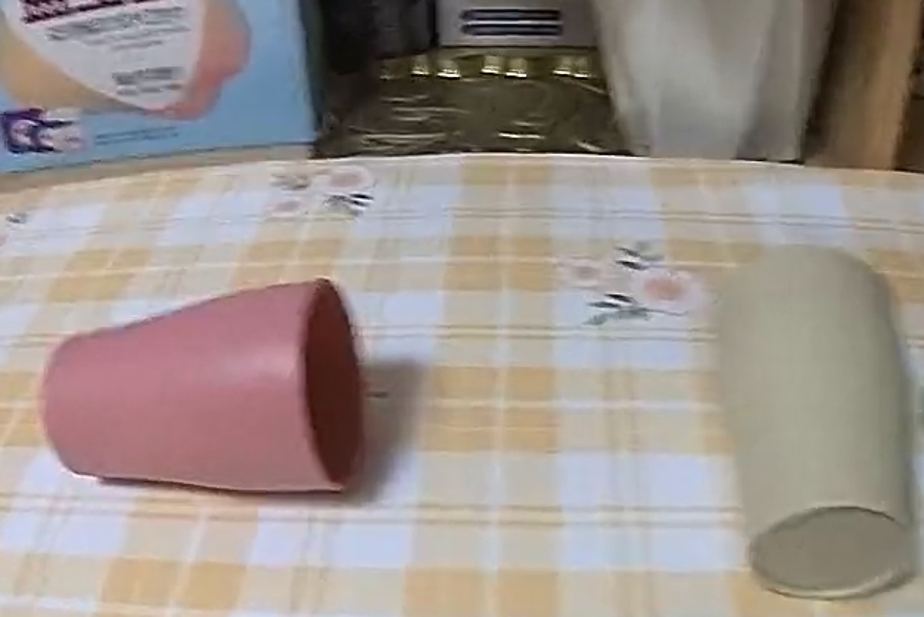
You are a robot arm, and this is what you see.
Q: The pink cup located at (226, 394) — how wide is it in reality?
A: about 2.4 inches
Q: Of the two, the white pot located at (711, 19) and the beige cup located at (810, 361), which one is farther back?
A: the white pot
